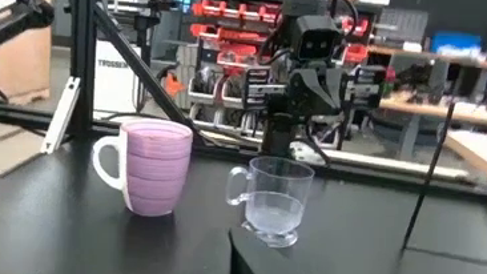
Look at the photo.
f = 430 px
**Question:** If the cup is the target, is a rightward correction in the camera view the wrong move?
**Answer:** Yes.

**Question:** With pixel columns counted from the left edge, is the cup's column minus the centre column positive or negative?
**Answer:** Negative.

